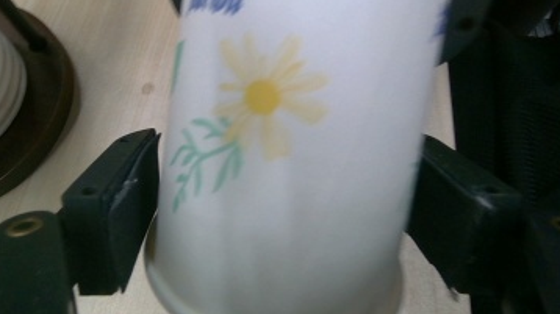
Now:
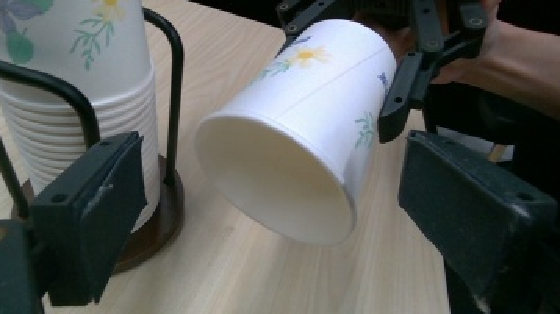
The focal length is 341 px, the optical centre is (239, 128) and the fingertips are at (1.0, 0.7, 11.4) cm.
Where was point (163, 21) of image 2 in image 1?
out of view
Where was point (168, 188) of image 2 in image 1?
[39, 56]
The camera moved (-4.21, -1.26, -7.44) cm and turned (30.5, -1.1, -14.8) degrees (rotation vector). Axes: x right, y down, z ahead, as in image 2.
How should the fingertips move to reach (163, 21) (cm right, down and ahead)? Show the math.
Match in image 1: out of view, so can't triangulate
Depth by eye ≈ 17.9 cm
Right of the camera = (x - centre x) × depth / focal length = (163 - 239) × 17.9 / 341 = -4.0 cm
Down from the camera = (y - centre y) × depth / focal length = (21 - 128) × 17.9 / 341 = -5.6 cm
From the fingertips = (right, down, depth) - fingertips = (-4.0, -5.6, 17.9) - (1.0, 0.7, 11.4) = (-5.0, -6.3, 6.5) cm
Is that point where the fingertips would close? no
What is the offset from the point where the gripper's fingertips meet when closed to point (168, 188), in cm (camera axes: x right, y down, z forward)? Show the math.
Match in image 1: (39, 56)
Lens distortion: small
Corrected for the turn = (39, 56) rotated by (-30.5, 1.1, 14.8) degrees = (50, 191)
Disparity in x = 50 - 168 = -118 px
Pixels from centre = 50 - 239 = -189 px
Depth = (focal length × move right - pixels from centre × move ahead) / disparity = (341 × (-4.21) - (-189) × (-7.44)) / (-118) = (-1435.61 - 1406.16) / (-118) = -2841.77 / (-118) = 24.1 cm
Right of the camera = (x - centre x) × depth / focal length = (168 - 239) × 24.1 / 341 = -5.0 cm
Down from the camera = (y - centre y) × depth / focal length = (188 - 128) × 24.1 / 341 = 4.2 cm
From the fingertips = (right, down, depth) - fingertips = (-5.0, 4.2, 24.1) - (1.0, 0.7, 11.4) = (-6.0, 3.5, 12.7) cm
Is that point where the fingertips would close? no
